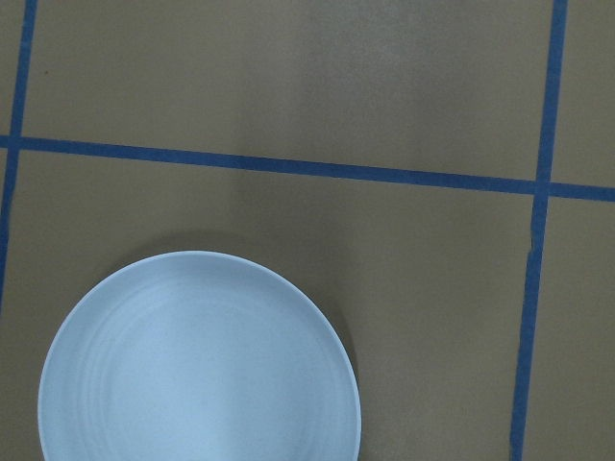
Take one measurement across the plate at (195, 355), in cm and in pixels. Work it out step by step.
Real size ≈ 21.7 cm
Edges: (47, 356), (346, 356)
Size in the image = 346 - 47 = 299 px
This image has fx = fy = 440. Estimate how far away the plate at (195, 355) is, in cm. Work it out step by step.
Depth = focal length · real size / size in the image = 440 · 21.7 / 299 = 31.9 cm
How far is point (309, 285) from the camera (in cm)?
33.5
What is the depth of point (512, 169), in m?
0.32
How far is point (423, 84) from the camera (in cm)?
32.9
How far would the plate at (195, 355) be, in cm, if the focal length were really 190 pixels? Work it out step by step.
Depth = focal length · real size / size in the image = 190 · 21.7 / 299 = 13.8 cm
